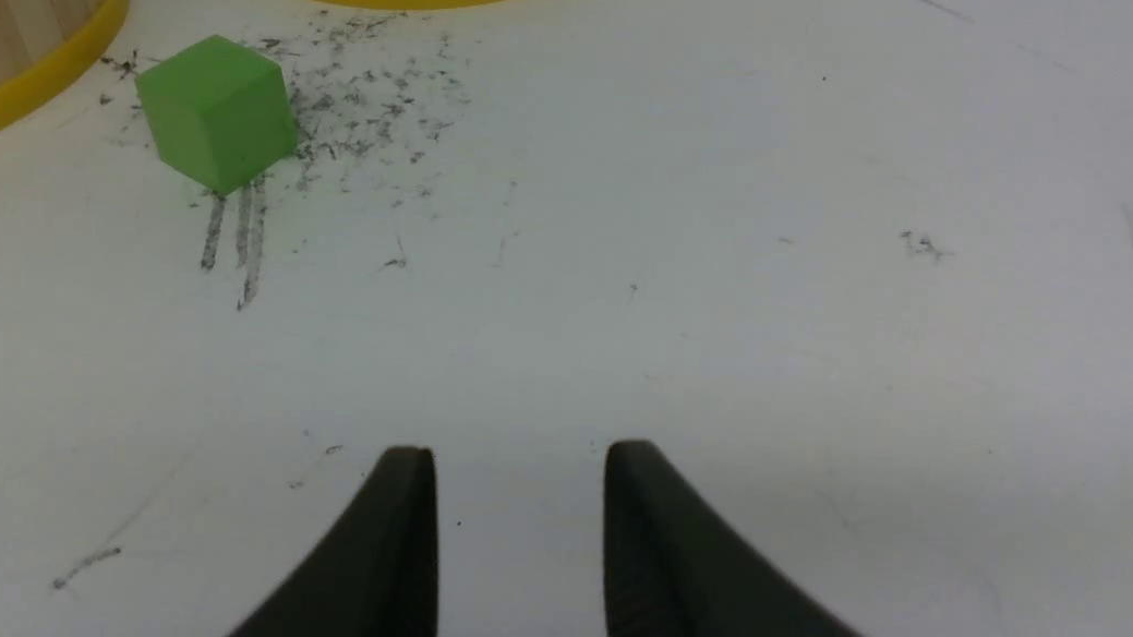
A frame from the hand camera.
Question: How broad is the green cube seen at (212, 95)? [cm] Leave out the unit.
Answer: 4.8

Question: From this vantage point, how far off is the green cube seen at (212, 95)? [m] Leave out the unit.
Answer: 0.317

